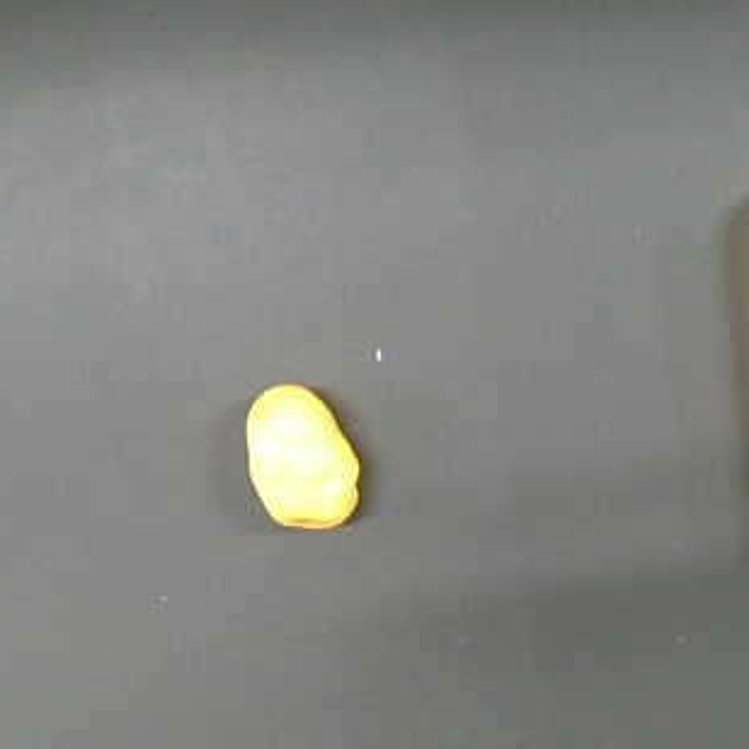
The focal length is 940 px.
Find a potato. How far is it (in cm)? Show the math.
Location: (304, 461)
Opposite edges: (304, 386), (304, 529)
Size in pixels = 529 − 386 = 143 px
Real size ≈ 9.1 cm
Distance = focal length × real size ÷ size in pixels = 940 × 9.1 ÷ 143 = 59.8 cm
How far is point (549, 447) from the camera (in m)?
0.616
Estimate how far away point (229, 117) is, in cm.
58.0
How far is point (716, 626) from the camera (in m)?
0.636
